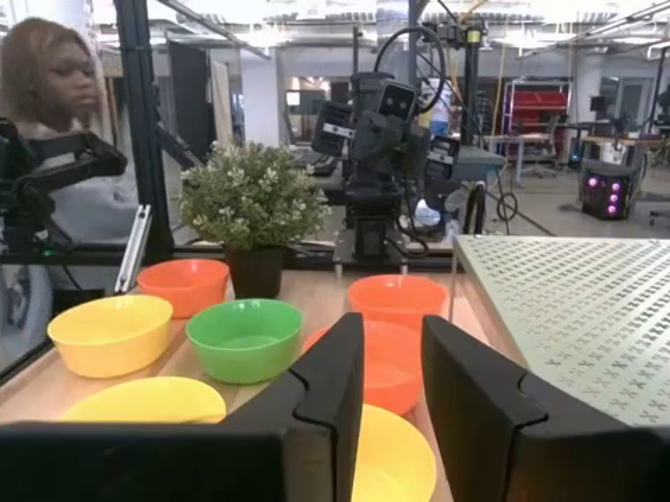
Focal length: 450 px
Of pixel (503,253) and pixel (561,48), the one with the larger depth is pixel (561,48).
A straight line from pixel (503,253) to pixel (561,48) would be 4.50 metres long.
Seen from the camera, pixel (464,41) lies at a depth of 1.54 metres.
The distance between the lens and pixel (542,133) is 4.24 metres.
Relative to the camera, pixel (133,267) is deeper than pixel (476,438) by 0.64 metres.
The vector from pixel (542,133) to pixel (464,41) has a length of 3.12 metres.
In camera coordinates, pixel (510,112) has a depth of 4.15 metres.
